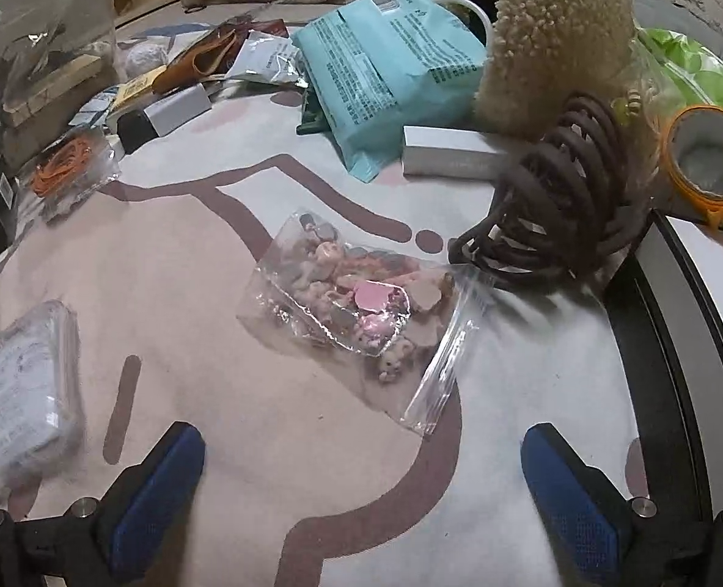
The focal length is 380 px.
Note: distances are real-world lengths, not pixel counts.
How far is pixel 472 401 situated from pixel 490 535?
4.1 centimetres

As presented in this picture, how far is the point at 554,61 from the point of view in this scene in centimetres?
12.5

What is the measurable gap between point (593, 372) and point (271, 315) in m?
0.115

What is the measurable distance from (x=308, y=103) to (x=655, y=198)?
20.1 centimetres

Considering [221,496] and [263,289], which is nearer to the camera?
[221,496]

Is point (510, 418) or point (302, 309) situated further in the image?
point (302, 309)

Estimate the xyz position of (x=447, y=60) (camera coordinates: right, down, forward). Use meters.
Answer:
(0.043, -0.119, 0.162)

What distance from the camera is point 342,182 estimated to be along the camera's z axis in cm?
17.7

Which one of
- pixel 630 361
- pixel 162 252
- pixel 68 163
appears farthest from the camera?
pixel 68 163

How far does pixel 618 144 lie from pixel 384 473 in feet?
0.470

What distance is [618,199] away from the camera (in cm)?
11.1

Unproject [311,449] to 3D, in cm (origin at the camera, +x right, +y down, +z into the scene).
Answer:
(-1.4, 4.4, 9.9)

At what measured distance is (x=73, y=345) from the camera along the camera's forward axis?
120 mm

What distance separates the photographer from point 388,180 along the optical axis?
0.178m

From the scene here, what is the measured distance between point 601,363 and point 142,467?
149 mm

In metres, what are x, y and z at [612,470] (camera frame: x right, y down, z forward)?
(0.079, 0.054, 0.090)

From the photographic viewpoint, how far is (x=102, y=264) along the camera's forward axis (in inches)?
5.86

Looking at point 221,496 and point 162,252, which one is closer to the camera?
point 221,496

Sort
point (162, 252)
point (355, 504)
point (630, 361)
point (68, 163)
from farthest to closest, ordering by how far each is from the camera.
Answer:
1. point (68, 163)
2. point (162, 252)
3. point (630, 361)
4. point (355, 504)

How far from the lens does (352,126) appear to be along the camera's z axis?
0.582ft

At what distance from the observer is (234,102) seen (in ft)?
0.806

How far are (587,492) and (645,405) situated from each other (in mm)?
56

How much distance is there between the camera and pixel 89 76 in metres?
0.278
